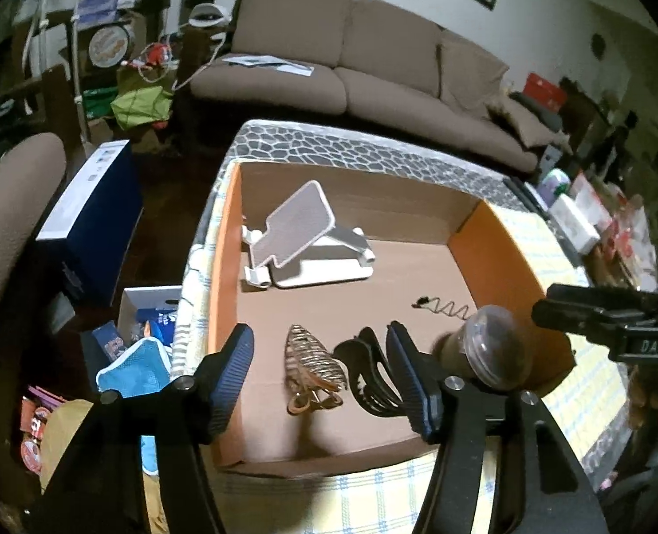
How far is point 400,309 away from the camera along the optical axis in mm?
284

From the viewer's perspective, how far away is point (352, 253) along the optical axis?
302 mm

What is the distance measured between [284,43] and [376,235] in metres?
1.398

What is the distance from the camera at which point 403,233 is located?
13.47 inches

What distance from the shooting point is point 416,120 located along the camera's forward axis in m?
0.999

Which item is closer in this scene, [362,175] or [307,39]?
[362,175]

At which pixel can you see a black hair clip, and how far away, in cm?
[364,368], 21.5 cm

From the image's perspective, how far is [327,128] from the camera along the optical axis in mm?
552

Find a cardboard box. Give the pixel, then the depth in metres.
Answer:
(222, 247), 0.165 metres

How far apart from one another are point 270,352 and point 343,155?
0.389 metres

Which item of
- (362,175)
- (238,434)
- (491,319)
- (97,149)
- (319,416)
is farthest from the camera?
(97,149)

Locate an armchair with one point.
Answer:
[11,221]

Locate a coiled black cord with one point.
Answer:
(443, 309)

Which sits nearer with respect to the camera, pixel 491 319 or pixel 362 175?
pixel 491 319

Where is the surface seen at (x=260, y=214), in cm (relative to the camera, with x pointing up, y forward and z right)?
(5.5, 27.9, -7.2)

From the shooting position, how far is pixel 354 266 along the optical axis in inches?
11.56

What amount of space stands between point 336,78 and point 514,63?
1752 millimetres

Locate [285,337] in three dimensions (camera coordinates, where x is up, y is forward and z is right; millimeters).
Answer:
(-62, 234, -38)

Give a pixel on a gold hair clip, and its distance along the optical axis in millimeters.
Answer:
[314, 368], 198 millimeters

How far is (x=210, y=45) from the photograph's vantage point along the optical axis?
0.789 m

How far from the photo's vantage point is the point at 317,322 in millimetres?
250

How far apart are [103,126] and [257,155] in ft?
3.797

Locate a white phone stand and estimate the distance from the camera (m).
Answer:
[303, 235], 0.228 m
